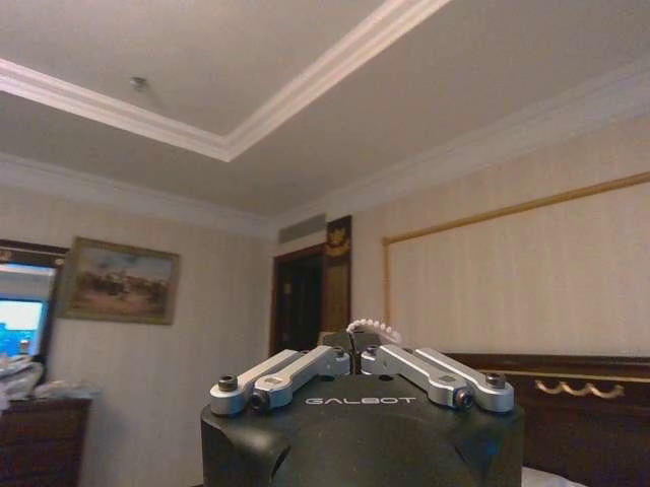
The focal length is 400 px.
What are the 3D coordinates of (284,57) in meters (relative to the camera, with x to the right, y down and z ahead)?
(-0.215, -0.968, 2.016)

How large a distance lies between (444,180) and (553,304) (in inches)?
41.01

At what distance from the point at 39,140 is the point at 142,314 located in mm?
1471

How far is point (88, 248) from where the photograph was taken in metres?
3.106

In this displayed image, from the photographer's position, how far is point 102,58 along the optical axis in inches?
80.18

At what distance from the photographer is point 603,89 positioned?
1.953 metres

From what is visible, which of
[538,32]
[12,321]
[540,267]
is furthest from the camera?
[12,321]

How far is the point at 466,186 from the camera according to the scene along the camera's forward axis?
2.501m

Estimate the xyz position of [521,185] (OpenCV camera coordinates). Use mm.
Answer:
(1082, -354, 2225)

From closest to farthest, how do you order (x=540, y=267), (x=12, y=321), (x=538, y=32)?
(x=538, y=32) < (x=540, y=267) < (x=12, y=321)

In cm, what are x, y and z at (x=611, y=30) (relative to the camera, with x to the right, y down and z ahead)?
(119.0, -91.2, 166.7)

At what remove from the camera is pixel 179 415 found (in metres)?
3.338

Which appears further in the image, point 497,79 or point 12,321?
point 12,321

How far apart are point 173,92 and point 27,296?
70.94 inches

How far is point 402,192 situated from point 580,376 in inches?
63.28

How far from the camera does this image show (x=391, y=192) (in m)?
2.995

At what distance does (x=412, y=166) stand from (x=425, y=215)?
0.379 m

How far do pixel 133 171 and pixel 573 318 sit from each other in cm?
308.2

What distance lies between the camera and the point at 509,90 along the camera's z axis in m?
2.056

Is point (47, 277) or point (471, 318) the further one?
point (47, 277)

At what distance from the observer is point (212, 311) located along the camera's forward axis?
367.8cm

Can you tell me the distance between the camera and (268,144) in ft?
8.705
